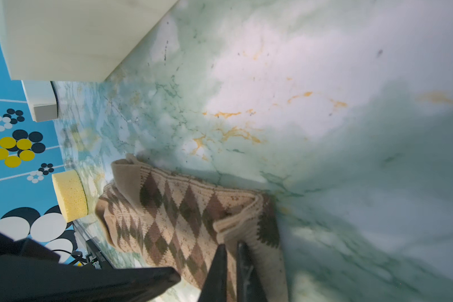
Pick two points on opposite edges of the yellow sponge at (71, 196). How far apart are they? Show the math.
Real size: about 9.9 cm
Edge pixels: (62, 172), (80, 217)
Size in the image = sqrt((80 - 62)^2 + (217 - 172)^2) = 48 px
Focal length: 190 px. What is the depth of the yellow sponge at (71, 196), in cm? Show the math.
Depth = focal length * real size / size in the image = 190 * 9.9 / 48 = 39.2 cm
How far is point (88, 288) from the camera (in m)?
0.083
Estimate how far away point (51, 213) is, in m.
0.574
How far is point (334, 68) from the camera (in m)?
0.068
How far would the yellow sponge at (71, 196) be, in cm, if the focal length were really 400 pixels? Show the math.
Depth = focal length * real size / size in the image = 400 * 9.9 / 48 = 82.5 cm
